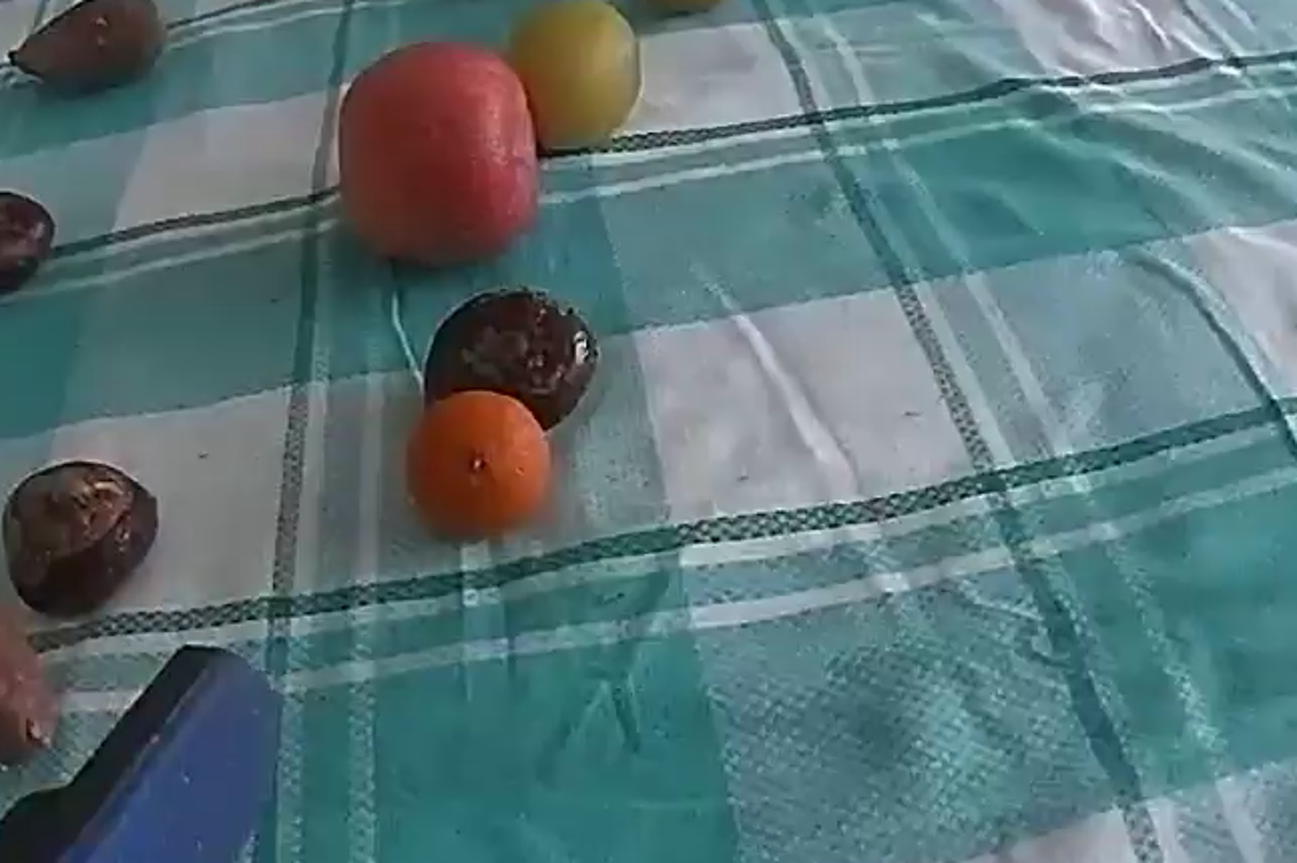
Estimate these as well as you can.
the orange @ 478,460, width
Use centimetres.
Around 3.6 cm across.
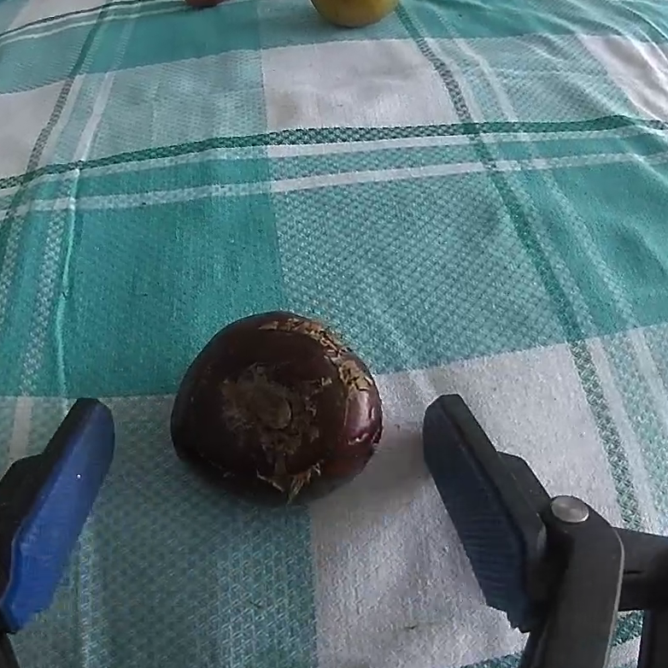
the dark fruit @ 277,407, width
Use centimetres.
Around 4.2 cm across.
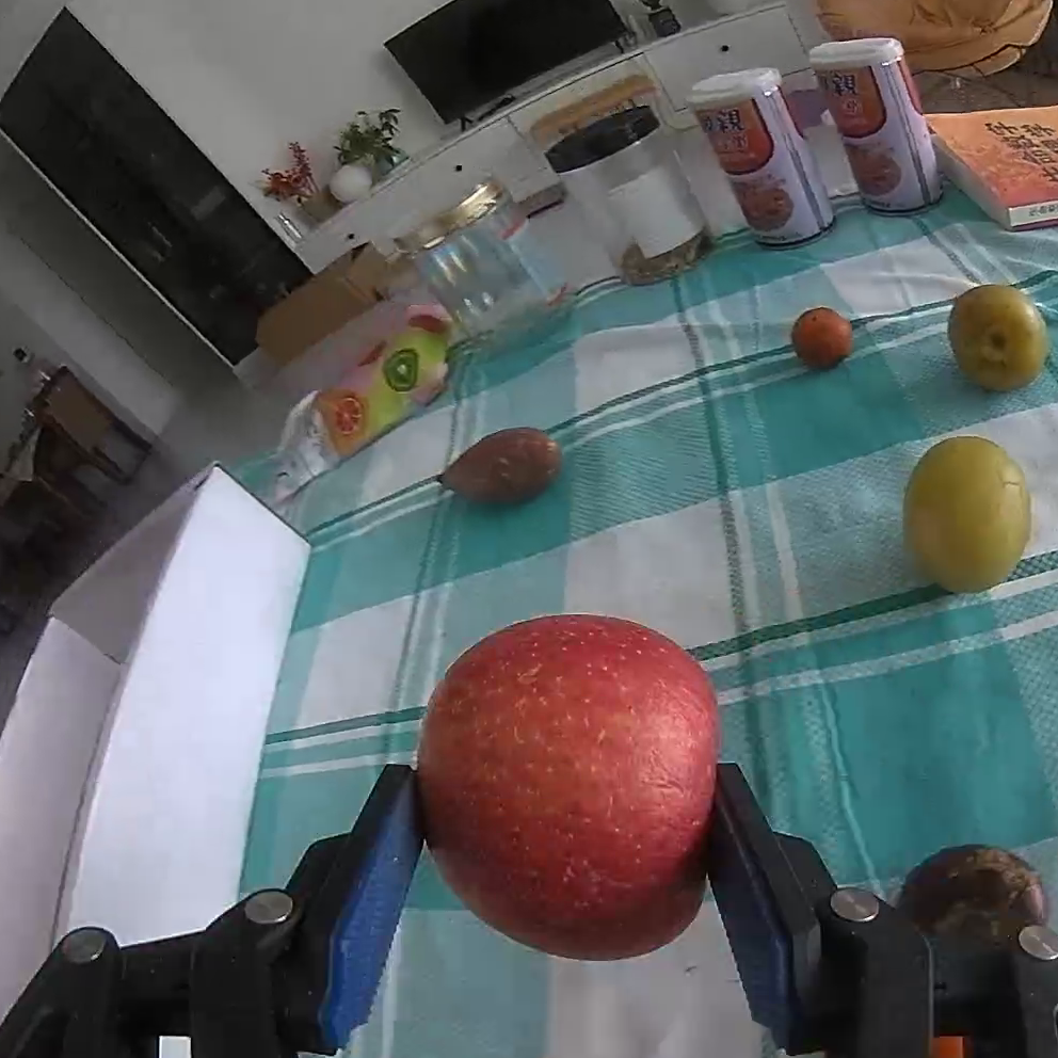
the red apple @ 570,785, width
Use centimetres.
Around 5.0 cm across.
